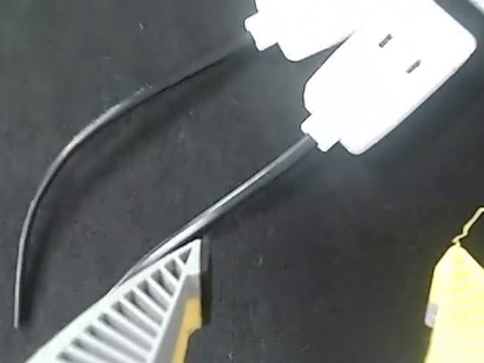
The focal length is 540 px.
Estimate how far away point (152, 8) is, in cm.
20.1
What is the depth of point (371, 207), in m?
0.181
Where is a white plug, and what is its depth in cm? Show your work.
Location: (380, 75)
Endpoints: (314, 138), (446, 13)
Apparent span = √((446 - 314)² + (138 - 13)²) = 182 px
Actual span ≈ 5.7 cm
Distance from the camera = focal length · actual span / apparent span = 540 · 5.7 / 182 = 16.9 cm
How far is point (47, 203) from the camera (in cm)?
18.8
